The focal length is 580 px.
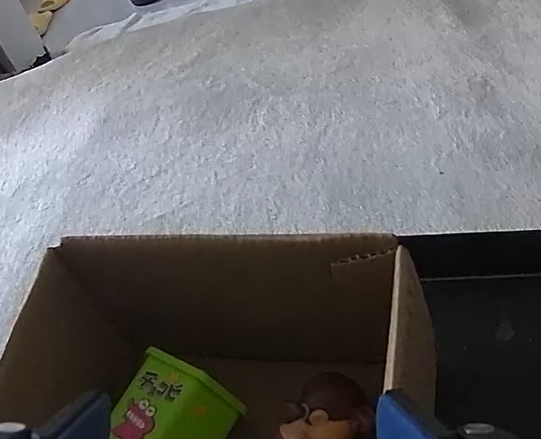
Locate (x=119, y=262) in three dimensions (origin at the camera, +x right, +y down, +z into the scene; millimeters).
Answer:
(-64, 18, 242)

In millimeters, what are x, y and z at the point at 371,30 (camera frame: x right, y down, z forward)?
(94, -177, 515)

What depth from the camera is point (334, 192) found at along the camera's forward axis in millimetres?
380

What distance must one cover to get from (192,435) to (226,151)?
0.27 metres

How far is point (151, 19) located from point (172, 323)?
173.0 centimetres

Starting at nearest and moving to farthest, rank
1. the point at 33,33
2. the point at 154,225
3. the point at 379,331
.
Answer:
1. the point at 379,331
2. the point at 154,225
3. the point at 33,33

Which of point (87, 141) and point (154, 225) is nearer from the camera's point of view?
point (154, 225)

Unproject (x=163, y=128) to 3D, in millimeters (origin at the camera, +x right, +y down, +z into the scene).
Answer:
(-92, -80, 497)

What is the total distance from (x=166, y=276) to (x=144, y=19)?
69.73 inches

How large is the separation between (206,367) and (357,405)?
3.52 inches

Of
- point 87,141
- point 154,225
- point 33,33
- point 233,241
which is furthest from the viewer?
point 33,33

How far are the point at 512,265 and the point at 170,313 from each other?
6.71 inches

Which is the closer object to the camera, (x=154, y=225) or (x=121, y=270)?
(x=121, y=270)

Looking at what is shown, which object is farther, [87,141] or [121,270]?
[87,141]

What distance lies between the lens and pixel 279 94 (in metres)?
0.49

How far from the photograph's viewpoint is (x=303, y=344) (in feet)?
0.86

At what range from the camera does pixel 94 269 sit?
0.815 feet

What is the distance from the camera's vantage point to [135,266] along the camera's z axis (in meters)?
0.24

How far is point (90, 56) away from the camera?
0.65 metres

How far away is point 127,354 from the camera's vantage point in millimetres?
289

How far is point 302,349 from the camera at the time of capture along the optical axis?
0.876 feet

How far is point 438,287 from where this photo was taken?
0.958ft

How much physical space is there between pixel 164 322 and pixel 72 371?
5.0cm
